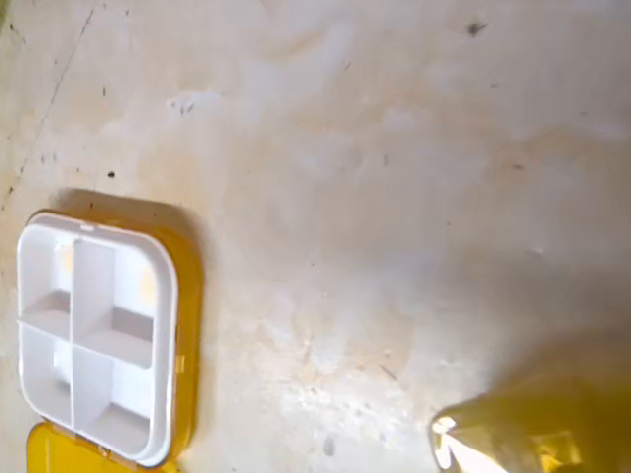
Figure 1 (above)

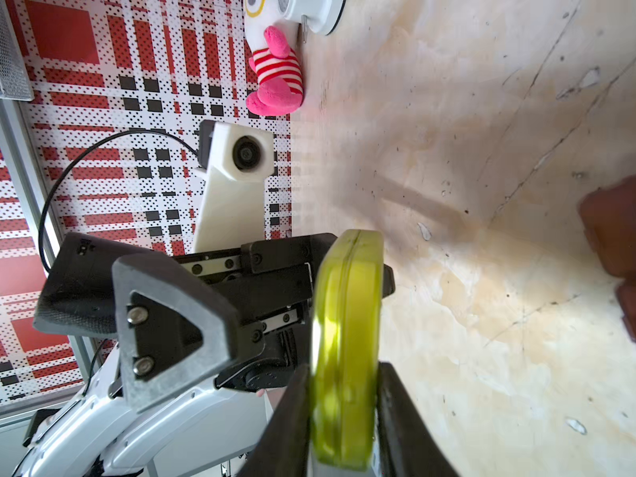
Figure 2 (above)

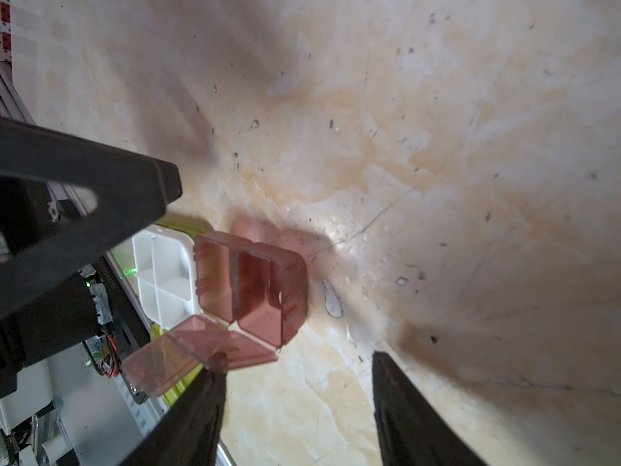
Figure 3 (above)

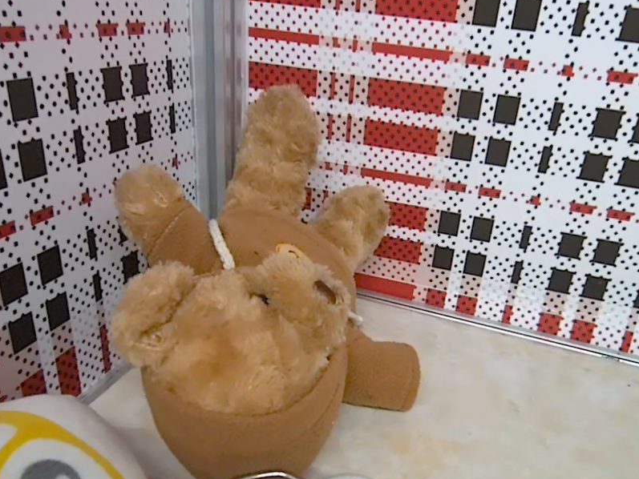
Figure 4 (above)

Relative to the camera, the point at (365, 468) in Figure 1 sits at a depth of 17.0 cm.
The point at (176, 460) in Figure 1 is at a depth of 20.0 cm.
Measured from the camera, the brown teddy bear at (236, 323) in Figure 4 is 26.1 cm away.
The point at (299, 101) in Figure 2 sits 43.6 cm from the camera.
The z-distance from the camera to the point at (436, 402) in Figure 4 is 37.6 cm.
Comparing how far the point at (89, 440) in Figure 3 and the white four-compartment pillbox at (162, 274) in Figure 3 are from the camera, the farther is the point at (89, 440) in Figure 3.
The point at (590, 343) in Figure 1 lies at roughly 14.4 cm from the camera.
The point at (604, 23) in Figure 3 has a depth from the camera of 6.6 cm.
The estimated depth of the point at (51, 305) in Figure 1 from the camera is 20.5 cm.
